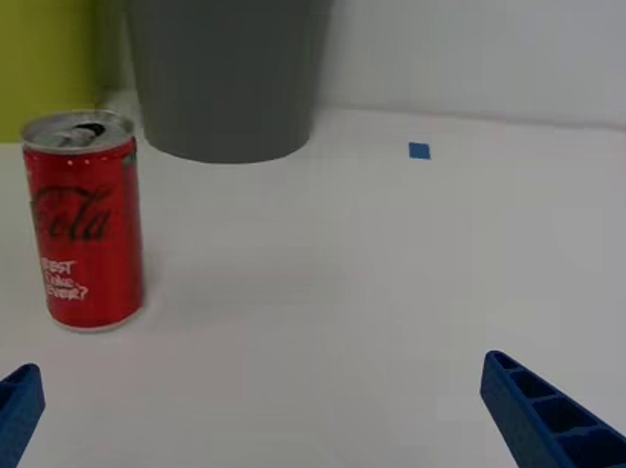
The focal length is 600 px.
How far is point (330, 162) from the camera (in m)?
0.524
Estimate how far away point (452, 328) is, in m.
0.328
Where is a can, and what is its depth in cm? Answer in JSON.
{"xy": [83, 186], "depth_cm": 26.8}
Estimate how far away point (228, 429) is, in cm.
26.0
